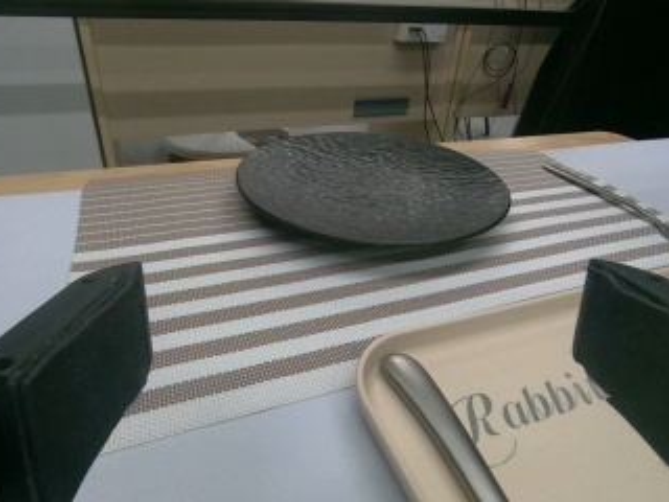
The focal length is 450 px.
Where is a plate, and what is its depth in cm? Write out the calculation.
Pixel: (358, 187)
Opposite edges: (239, 188), (506, 188)
Apparent span = 506 - 239 = 267 px
True span ~ 19.9 cm
Distance = focal length * true span / apparent span = 450 * 19.9 / 267 = 33.5 cm
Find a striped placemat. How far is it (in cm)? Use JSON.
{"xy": [274, 300], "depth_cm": 25.0}
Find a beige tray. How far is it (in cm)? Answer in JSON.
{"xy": [569, 454], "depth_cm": 17.5}
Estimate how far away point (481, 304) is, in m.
0.257
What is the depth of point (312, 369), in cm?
20.9
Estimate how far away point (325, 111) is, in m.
1.474
